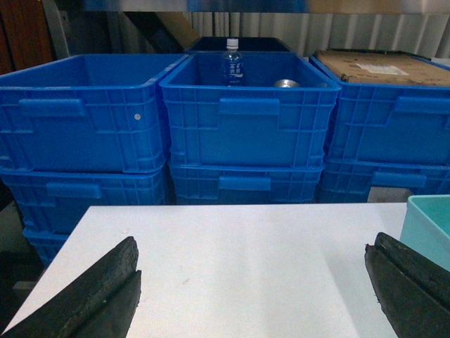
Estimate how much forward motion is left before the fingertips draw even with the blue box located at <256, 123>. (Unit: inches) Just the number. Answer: 16.4
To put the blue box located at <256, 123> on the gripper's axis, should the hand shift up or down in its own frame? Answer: down
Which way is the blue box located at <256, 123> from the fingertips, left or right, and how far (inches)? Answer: right by 1.6
